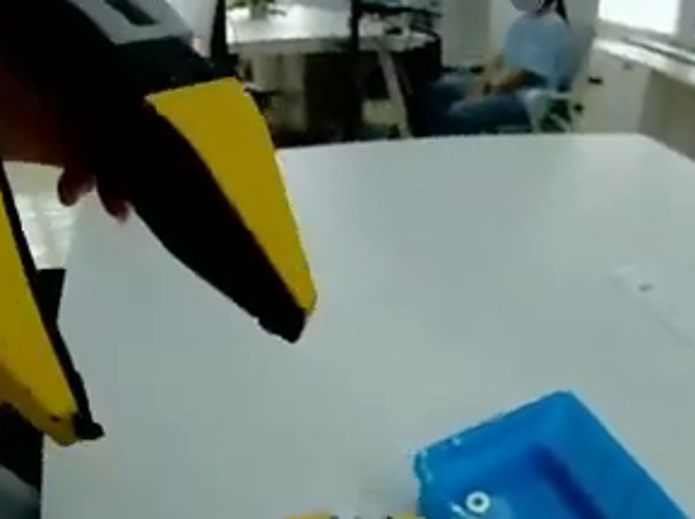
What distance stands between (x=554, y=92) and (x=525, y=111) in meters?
0.17

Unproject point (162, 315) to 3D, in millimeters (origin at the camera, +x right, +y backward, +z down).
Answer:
(-169, -441, 51)

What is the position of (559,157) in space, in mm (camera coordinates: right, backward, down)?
(373, -833, -182)

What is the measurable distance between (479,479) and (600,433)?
0.08m

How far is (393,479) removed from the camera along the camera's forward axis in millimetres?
310

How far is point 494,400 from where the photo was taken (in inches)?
14.58

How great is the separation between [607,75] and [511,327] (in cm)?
318.5

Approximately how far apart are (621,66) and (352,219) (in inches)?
119.80

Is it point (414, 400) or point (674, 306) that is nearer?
point (414, 400)

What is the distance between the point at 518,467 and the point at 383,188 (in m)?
0.45

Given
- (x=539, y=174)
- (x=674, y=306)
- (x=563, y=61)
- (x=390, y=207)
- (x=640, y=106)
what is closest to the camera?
(x=674, y=306)

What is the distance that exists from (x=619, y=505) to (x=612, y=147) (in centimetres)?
83.3

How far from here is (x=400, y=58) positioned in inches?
90.49

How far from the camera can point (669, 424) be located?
13.40 inches

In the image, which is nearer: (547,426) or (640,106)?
(547,426)

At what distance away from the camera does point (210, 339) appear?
1.372 ft

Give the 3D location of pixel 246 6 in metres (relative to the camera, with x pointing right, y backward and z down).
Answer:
(-0.666, -3.005, -1.666)

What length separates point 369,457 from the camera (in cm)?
32.4

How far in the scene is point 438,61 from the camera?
8.073 ft

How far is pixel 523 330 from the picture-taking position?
44.1 cm

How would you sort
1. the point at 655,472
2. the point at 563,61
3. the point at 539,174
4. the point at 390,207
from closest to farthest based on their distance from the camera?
the point at 655,472, the point at 390,207, the point at 539,174, the point at 563,61

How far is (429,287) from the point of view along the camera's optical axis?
0.49m

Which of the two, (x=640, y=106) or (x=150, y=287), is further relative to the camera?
(x=640, y=106)
